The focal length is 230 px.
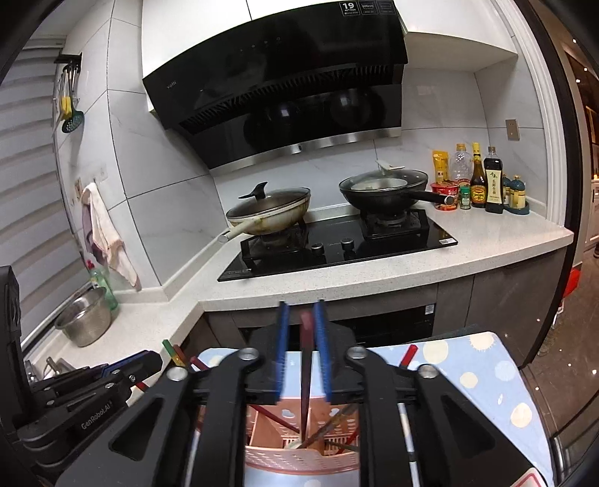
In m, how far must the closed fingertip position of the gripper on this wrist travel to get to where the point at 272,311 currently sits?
0.507

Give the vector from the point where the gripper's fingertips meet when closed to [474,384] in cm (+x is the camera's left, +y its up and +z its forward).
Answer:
(-29.3, -18.7, 13.0)

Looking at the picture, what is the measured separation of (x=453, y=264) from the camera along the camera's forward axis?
490 mm

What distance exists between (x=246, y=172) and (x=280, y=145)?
236 millimetres

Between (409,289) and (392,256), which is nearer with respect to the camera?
(409,289)

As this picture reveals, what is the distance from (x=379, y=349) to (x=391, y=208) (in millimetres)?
462

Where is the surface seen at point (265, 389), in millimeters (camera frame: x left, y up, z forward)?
(11, -43, 63)

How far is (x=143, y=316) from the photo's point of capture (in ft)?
1.975

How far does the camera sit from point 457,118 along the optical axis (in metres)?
0.788

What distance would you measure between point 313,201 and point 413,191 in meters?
0.560

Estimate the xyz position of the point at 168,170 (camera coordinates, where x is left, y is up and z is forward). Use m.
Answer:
(0.506, 0.312, 0.744)

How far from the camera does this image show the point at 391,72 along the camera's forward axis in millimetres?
580

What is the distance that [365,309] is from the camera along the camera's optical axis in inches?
22.84

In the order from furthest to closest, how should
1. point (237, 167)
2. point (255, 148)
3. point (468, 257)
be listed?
point (237, 167) → point (255, 148) → point (468, 257)

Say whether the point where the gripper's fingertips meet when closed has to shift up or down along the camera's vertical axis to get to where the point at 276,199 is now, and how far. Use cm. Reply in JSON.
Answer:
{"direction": "up", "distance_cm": 21.1}

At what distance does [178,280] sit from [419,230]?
32.71 inches

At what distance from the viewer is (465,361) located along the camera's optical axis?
30.7 centimetres

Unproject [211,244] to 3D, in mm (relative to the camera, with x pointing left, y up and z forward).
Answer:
(393, 31, 972)

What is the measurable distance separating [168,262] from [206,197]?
413 mm

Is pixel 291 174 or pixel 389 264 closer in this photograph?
pixel 389 264

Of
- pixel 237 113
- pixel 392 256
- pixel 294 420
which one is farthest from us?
pixel 237 113

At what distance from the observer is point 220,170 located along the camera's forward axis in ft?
3.281

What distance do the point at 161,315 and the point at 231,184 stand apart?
2.392ft

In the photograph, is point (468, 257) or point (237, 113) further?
point (237, 113)

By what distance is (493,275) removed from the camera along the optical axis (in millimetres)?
491

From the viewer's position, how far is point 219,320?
0.666 m

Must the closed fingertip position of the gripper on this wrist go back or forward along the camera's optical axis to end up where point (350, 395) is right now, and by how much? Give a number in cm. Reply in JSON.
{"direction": "back", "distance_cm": 6.7}
